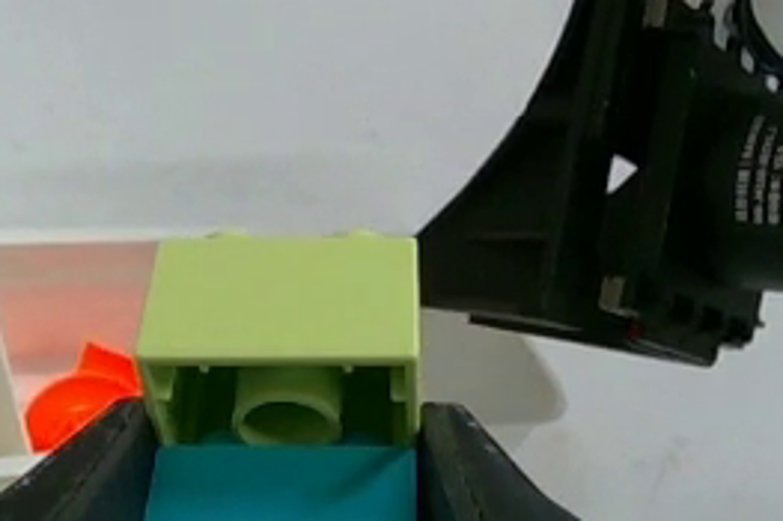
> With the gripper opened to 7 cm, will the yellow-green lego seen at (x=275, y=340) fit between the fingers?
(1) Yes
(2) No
1
